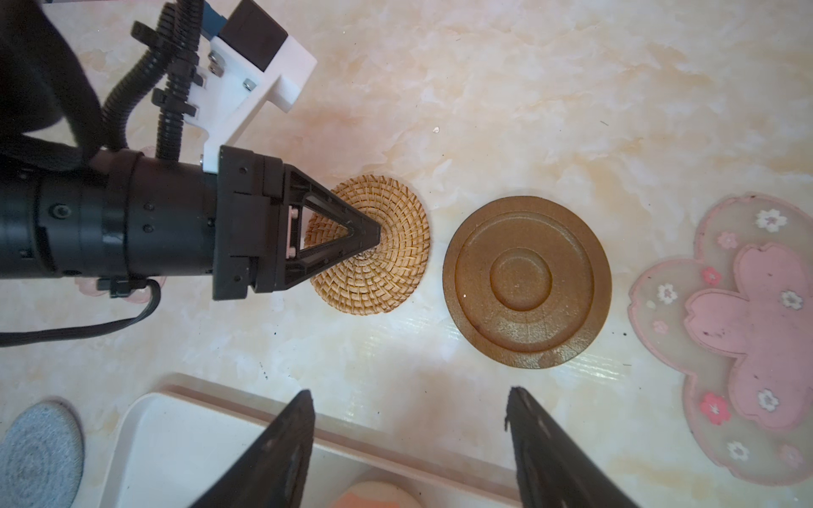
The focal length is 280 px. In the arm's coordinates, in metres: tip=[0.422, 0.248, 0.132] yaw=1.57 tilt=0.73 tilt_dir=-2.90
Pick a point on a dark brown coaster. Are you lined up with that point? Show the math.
Dark brown coaster: pixel (526, 282)
Spot straight below the gripper: (442, 363)
Error right in the image ≈ 0.060 m
Error up in the image ≈ 0.053 m
Image right, in the arm's axes = (cos(yaw), sin(yaw)) = (cos(1.57), sin(1.57)) = (0.001, 1.000)
Image up, in the arm's axes = (-sin(yaw), cos(yaw)) = (-1.000, 0.001)
Move = error right × image right + error up × image up = 0.060 × (0.001, 1.000) + 0.053 × (-1.000, 0.001) = (-0.053, 0.060) m
Target = tip + move = (0.422, 0.248) + (-0.053, 0.060) = (0.369, 0.308) m
Length of the move = √((-0.053)² + 0.060²) = 0.080 m
Lined up (within 0.02 m)? 0.080 ≥ 0.02, so no
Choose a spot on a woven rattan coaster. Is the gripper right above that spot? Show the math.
Woven rattan coaster: pixel (386, 255)
Spot straight below the gripper: (442, 363)
Error right in the image ≈ -0.041 m
Error up in the image ≈ 0.074 m
Image right, in the arm's axes = (cos(yaw), sin(yaw)) = (cos(1.57), sin(1.57)) = (0.001, 1.000)
Image up, in the arm's axes = (-sin(yaw), cos(yaw)) = (-1.000, 0.001)
Move = error right × image right + error up × image up = -0.041 × (0.001, 1.000) + 0.074 × (-1.000, 0.001) = (-0.074, -0.041) m
Target = tip + move = (0.422, 0.248) + (-0.074, -0.041) = (0.348, 0.207) m
Length of the move = √((-0.074)² + (-0.041)²) = 0.085 m
Lined up (within 0.02 m)? 0.085 ≥ 0.02, so no
